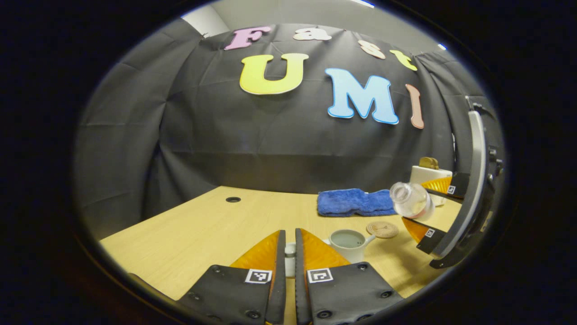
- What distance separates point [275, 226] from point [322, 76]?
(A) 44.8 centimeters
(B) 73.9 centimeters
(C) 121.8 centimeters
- (B)
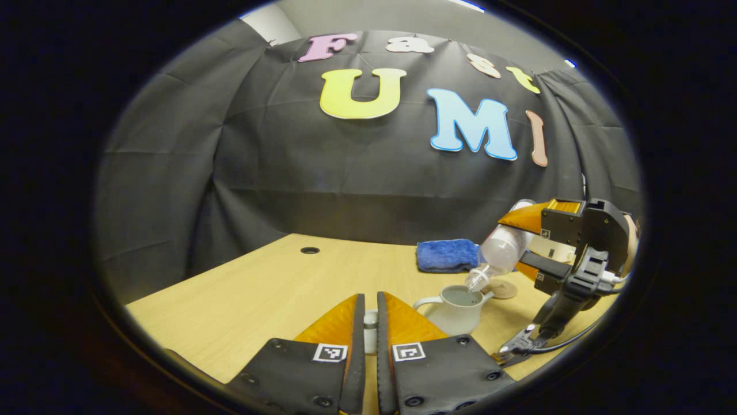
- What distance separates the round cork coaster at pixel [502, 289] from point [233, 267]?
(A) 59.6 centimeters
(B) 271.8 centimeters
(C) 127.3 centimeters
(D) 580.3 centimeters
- (A)
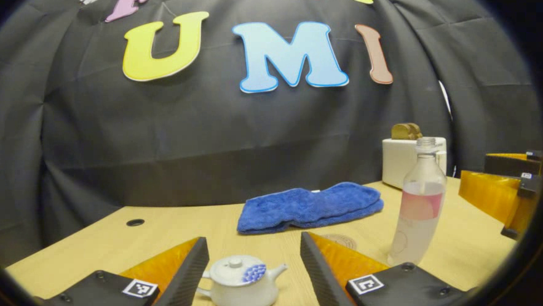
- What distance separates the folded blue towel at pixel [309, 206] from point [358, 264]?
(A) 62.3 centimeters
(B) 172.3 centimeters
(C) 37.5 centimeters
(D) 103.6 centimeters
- (C)
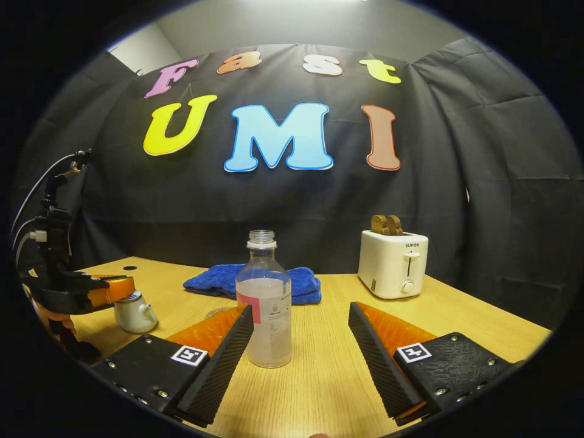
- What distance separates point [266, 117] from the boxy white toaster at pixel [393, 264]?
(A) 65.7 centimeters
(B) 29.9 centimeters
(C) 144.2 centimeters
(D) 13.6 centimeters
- (A)
